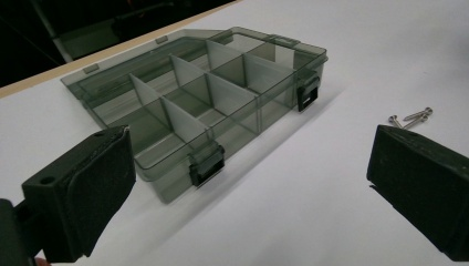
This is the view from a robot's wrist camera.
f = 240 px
1. Suppose the image were accidentally flipped horizontally. Would the black latch @ (207, 159) then show up to the left or right of the small screw @ (427, 112)?
right
2. From the camera's view, the space between the small screw @ (427, 112) and the black latch @ (207, 159) lies on which side of the small screw @ (427, 112), left or right?
left
3. Using top-left origin pixel coordinates, which of the small screw @ (427, 112) or the black latch @ (207, 159) has the maximum vertical coordinate?
the black latch
4. Moving your eyes downward from the top of the picture, which do you hit first: the black latch @ (207, 159) or the small screw @ (427, 112)?
the small screw
